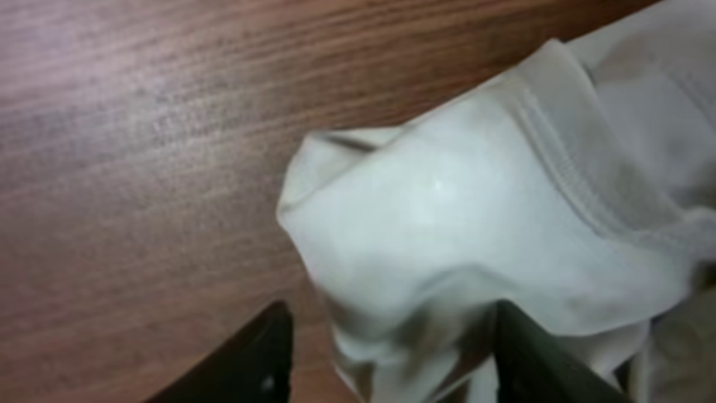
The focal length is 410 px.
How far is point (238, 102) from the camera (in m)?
0.119
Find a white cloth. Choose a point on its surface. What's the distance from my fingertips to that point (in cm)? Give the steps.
Where the fingertips would meet: pixel (392, 321), depth: about 9.5 cm
White cloth: pixel (600, 174), depth: about 9.8 cm
Ahead = object depth - fingertip depth = 9.8 - 9.5 = 0.3 cm
Right of the fingertips: about 5.0 cm
Down from the fingertips: about -3.4 cm
Total distance = sqrt(ahead^2 + right^2 + down^2) = sqrt(0.3^2 + 5.0^2 + (-3.4)^2) = 6.1 cm
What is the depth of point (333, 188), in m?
0.106
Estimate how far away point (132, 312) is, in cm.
12.9
